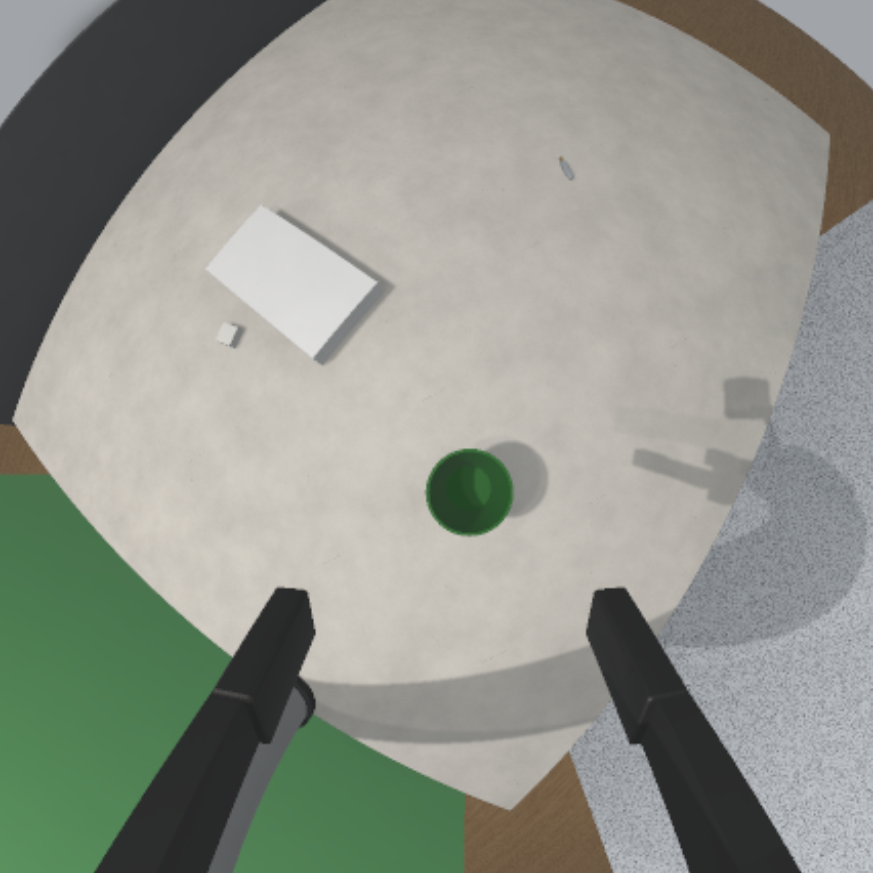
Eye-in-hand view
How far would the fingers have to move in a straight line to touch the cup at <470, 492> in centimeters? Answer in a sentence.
The distance separating the cup at <470, 492> from the fingertips is 38.6 centimeters.
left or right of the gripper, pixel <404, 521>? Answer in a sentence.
With the gripper as reference, pixel <404, 521> sits to the left.
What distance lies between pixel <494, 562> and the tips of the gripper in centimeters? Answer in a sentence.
The distance separating pixel <494, 562> from the fingertips is 39.9 centimeters.
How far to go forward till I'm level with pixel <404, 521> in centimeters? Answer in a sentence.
In the gripper's forward direction, the gap from the tips to pixel <404, 521> measures 36.6 centimeters.
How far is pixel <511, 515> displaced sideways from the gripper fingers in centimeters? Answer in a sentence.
I need to move sideways to line up with pixel <511, 515>, and the move is 7.0 centimeters right.
